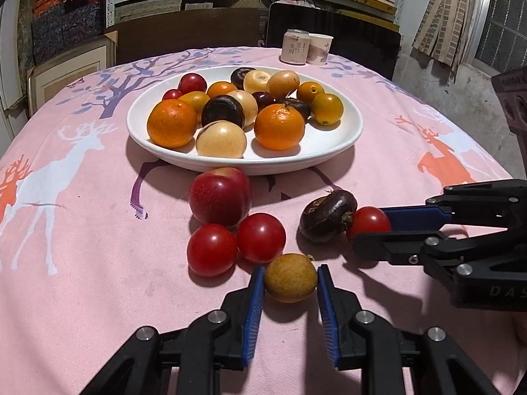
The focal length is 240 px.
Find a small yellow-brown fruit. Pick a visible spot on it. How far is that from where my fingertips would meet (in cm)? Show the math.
Where the fingertips would meet: at (289, 275), depth ≈ 13.1 cm
Small yellow-brown fruit: at (290, 277), depth ≈ 10.9 cm
Forward = object depth − fingertip depth = 10.9 − 13.1 = -2.2 cm
Right of the fingertips ≈ 0.1 cm
Down from the fingertips ≈ -0.5 cm
Total distance = √(forward² + right² + down²) = √((-2.2)² + 0.1² + (-0.5)²) = 2.3 cm
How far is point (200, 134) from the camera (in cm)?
16.9
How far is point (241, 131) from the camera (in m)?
0.180
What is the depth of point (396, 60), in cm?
141.1
